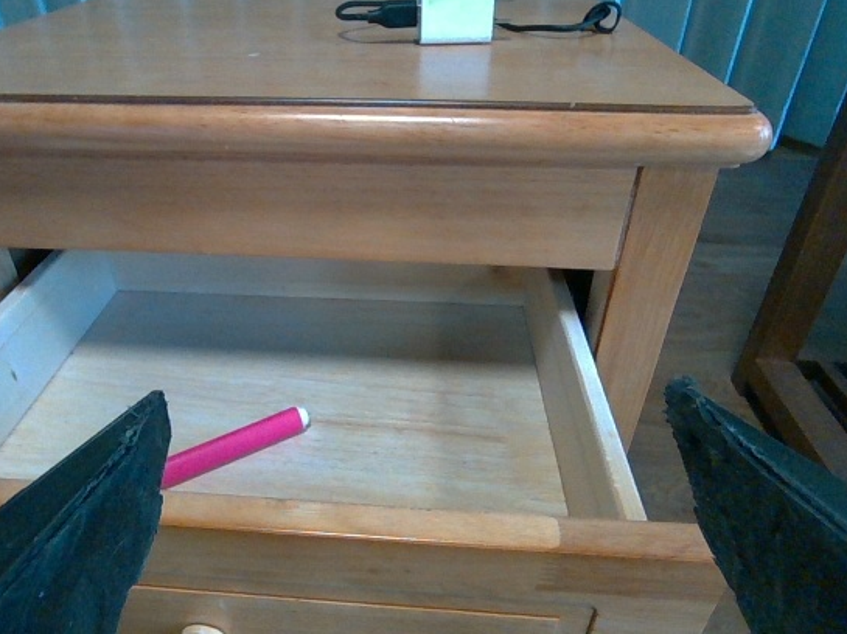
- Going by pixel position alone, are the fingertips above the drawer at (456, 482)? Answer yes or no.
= Yes.
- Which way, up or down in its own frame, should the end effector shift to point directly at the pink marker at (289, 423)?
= down
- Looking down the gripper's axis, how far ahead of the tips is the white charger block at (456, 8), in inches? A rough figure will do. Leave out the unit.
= 13
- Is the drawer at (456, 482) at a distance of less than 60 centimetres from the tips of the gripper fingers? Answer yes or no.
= Yes.
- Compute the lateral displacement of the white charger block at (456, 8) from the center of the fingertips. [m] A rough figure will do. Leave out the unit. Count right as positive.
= 0.05
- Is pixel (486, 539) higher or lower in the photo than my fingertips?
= Lower.
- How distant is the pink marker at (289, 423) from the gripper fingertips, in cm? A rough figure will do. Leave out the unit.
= 30
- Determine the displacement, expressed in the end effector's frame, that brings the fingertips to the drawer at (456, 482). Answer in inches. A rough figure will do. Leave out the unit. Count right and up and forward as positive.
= [2, -9, 7]
